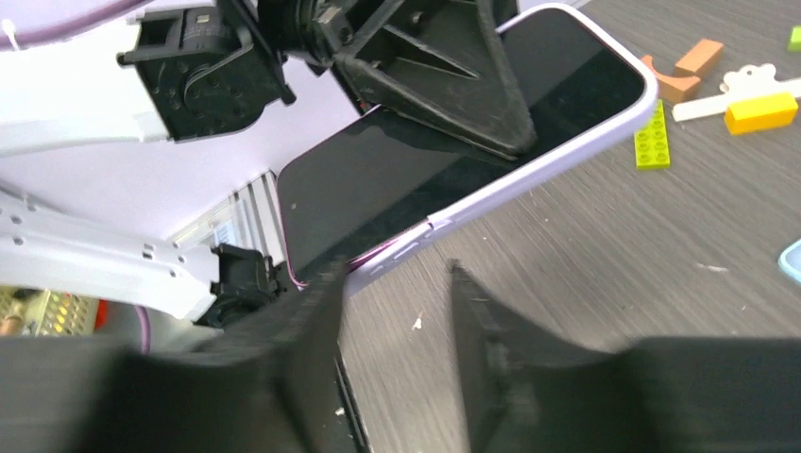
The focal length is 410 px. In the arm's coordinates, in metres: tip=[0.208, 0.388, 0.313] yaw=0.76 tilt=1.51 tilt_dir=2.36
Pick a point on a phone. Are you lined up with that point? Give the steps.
Phone: at (393, 183)
Where the gripper would land, going straight down: (394, 274)
Offset right in the picture ≈ 0.004 m
Offset up in the picture ≈ 0.033 m
Picture right, in the arm's axes = (cos(yaw), sin(yaw)) = (cos(0.76), sin(0.76)) = (0.725, 0.689)
Picture up, in the arm's axes = (-sin(yaw), cos(yaw)) = (-0.689, 0.725)
Move = offset right × picture right + offset up × picture up = 0.004 × (0.725, 0.689) + 0.033 × (-0.689, 0.725) = (-0.020, 0.027) m
Target = tip + move = (0.208, 0.388) + (-0.020, 0.027) = (0.188, 0.415) m
Length of the move = √((-0.020)² + 0.027²) = 0.034 m
Lined up (within 0.02 m)? 0.034 ≥ 0.02, so no
